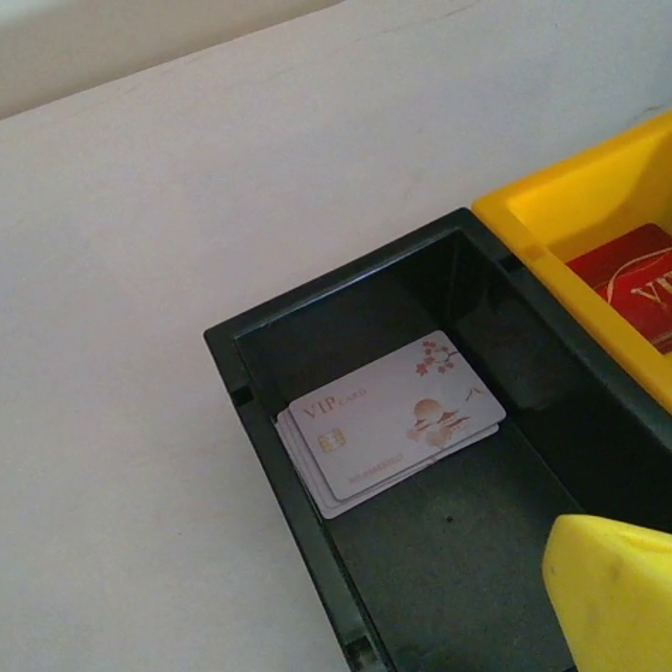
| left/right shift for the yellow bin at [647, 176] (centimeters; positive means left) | -17 |
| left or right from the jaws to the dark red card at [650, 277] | right |
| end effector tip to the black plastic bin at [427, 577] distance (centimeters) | 16 |
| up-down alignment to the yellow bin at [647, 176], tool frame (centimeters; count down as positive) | -3 |
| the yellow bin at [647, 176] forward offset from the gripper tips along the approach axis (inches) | 7 |
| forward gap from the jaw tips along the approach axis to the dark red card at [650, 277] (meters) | 0.18 |
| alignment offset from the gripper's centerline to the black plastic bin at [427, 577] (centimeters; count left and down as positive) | (-7, 11) |
